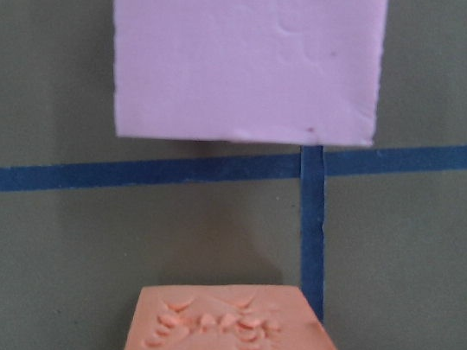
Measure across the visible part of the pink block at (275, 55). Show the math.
Actual size ≈ 6.1 cm
Edges: (115, 55), (380, 55)
Size in pixels = 380 - 115 = 265 px
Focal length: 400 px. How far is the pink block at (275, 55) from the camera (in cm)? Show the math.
Depth = focal length × actual size / size in pixels = 400 × 6.1 / 265 = 9.2 cm
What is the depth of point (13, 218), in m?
0.159
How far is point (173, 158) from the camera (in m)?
0.156
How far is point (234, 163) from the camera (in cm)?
15.7
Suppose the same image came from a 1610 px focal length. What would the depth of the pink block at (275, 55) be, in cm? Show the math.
Depth = focal length × actual size / size in pixels = 1610 × 6.1 / 265 = 37.1 cm
